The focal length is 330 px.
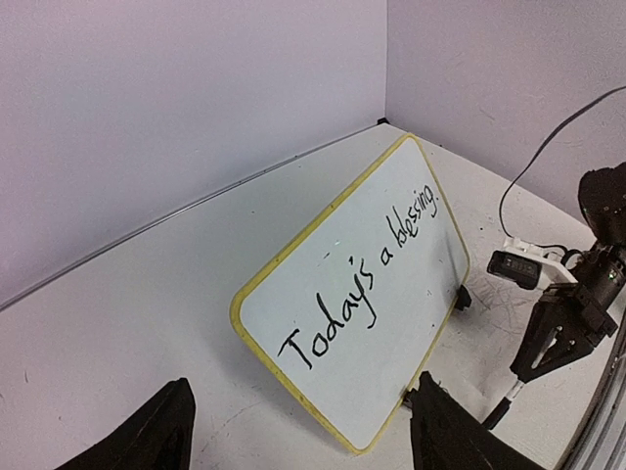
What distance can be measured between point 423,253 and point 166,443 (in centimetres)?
32.2

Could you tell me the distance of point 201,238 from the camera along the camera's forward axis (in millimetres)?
563

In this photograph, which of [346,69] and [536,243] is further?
[346,69]

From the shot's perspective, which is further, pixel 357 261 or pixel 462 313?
pixel 462 313

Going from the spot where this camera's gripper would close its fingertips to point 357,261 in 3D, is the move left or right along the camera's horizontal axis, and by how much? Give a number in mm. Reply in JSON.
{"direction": "right", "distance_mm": 45}

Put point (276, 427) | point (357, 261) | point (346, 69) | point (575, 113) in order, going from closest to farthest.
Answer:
point (357, 261)
point (276, 427)
point (575, 113)
point (346, 69)

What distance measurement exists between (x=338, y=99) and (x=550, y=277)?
2.118 feet

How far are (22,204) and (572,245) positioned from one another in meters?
0.996

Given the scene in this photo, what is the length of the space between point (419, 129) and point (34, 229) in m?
0.921

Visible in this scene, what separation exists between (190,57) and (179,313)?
43.6 cm

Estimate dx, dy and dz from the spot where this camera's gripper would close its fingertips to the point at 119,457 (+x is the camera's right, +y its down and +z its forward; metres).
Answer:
(-0.039, -0.004, -0.043)

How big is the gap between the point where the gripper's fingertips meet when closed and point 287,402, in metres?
0.283

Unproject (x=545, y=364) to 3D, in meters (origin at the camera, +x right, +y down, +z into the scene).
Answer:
(0.238, 0.134, 0.252)

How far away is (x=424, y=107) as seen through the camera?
774 mm

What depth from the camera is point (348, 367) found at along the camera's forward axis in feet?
0.870

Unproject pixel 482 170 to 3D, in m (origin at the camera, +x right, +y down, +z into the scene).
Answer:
(0.391, -0.127, 0.653)

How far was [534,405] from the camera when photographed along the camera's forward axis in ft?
0.944

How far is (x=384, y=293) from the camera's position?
301 millimetres

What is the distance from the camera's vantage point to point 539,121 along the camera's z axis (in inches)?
21.14

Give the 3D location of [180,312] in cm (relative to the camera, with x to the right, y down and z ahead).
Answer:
(-17.7, 12.0, 44.4)

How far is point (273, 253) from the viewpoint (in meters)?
0.519

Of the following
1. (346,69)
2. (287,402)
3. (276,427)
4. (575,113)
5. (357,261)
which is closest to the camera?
(357,261)

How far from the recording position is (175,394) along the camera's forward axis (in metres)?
0.081

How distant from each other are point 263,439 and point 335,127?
712mm

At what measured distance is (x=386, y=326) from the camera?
298 millimetres

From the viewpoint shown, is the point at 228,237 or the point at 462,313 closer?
the point at 462,313

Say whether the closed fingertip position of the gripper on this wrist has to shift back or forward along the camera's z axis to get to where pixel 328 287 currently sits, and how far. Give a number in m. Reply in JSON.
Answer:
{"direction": "forward", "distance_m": 0.167}
